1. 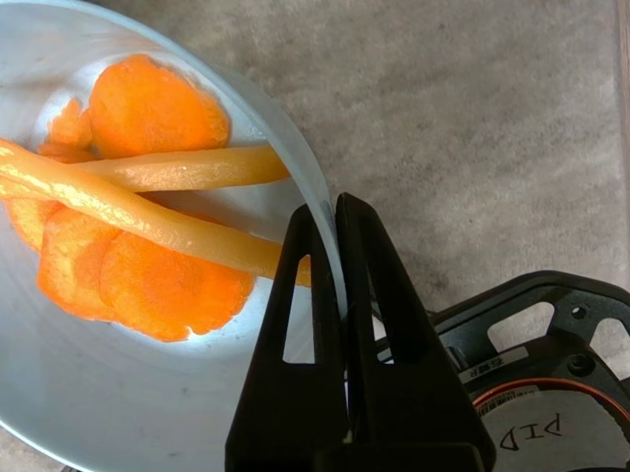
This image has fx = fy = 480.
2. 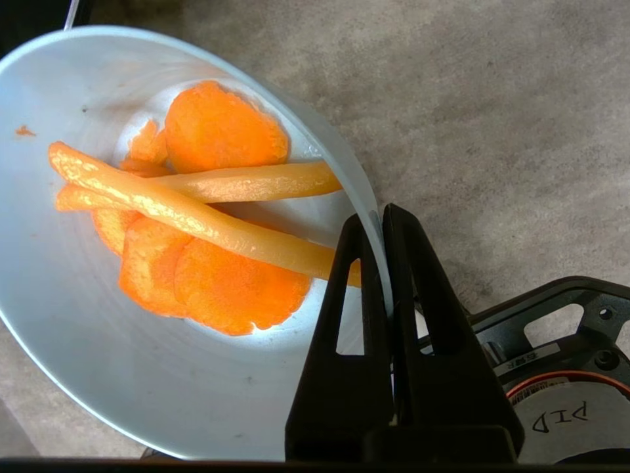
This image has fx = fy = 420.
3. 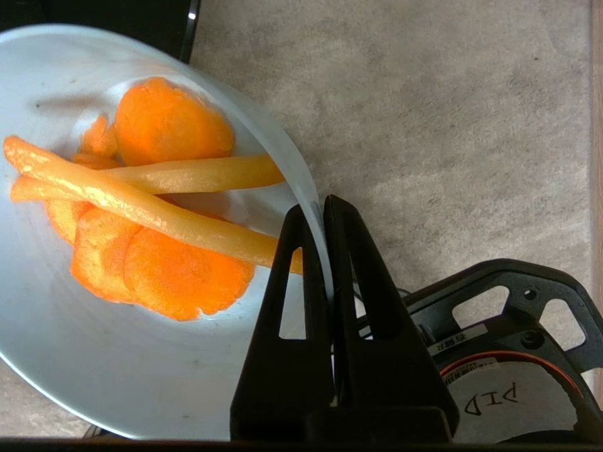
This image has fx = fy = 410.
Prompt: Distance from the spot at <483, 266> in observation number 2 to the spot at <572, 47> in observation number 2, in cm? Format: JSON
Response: {"estimate_cm": 37.7}

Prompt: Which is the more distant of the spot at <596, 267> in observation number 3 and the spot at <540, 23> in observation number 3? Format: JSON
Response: {"estimate": "spot at <596, 267> in observation number 3"}

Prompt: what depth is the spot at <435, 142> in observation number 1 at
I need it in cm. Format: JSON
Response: {"estimate_cm": 71.3}

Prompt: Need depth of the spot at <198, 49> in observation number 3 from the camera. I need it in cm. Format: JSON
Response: {"estimate_cm": 66.9}

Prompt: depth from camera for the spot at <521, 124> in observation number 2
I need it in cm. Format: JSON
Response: {"estimate_cm": 65.3}

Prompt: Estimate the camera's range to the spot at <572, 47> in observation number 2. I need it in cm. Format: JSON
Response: {"estimate_cm": 60.3}

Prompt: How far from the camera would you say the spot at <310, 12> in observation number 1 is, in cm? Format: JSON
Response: {"estimate_cm": 65.4}

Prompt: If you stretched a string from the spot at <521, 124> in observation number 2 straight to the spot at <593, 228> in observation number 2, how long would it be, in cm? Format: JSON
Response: {"estimate_cm": 22.6}

